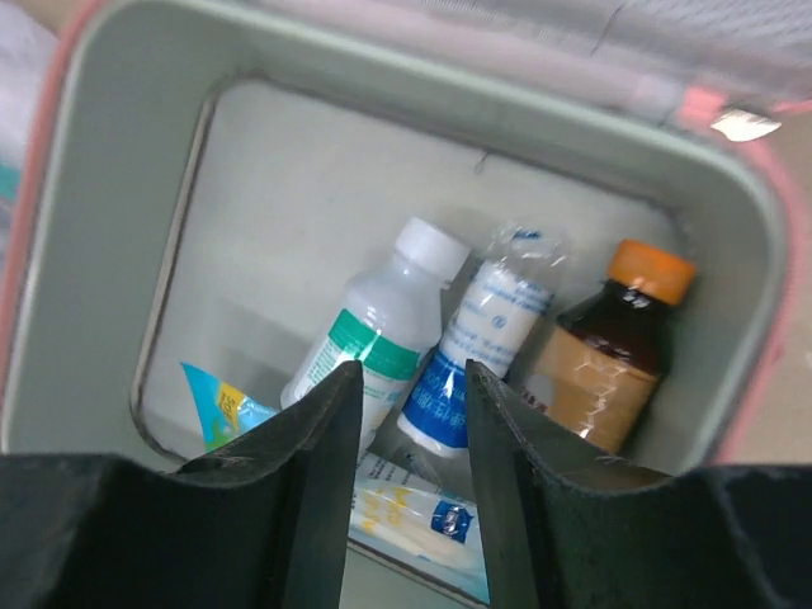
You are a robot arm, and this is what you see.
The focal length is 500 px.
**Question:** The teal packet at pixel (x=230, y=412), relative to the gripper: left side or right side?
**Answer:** left

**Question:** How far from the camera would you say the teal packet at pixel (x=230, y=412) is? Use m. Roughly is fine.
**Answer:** 0.22

